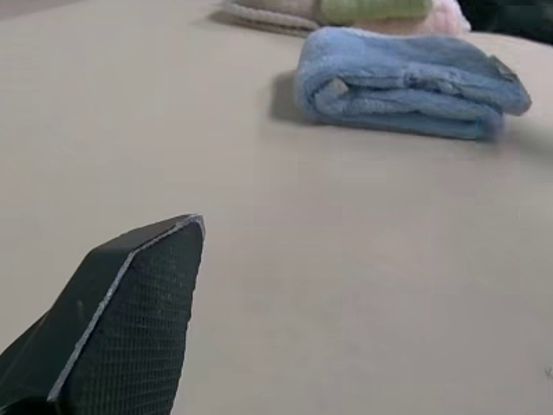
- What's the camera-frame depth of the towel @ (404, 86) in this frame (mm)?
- 357 mm
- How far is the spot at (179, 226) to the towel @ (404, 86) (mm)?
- 293 mm
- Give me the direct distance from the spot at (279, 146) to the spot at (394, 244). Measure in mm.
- 115 mm
